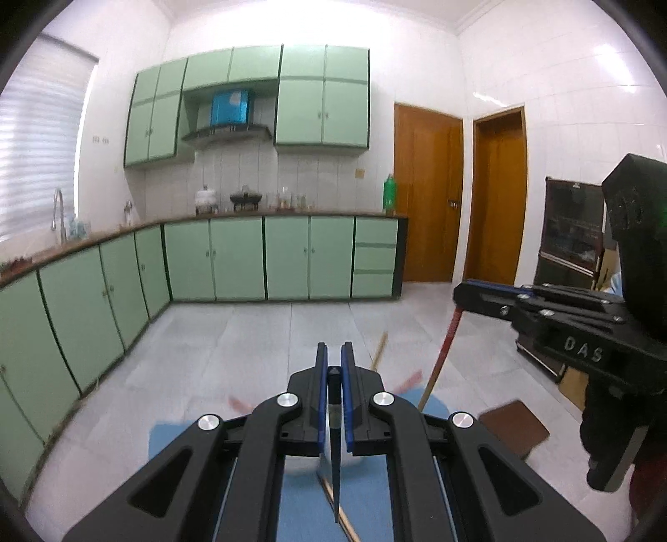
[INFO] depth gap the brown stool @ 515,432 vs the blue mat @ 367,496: 1 foot
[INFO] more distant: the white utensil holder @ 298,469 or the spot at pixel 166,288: the spot at pixel 166,288
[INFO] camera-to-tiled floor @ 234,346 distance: 5 feet
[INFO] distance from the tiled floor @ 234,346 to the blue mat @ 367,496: 5 feet
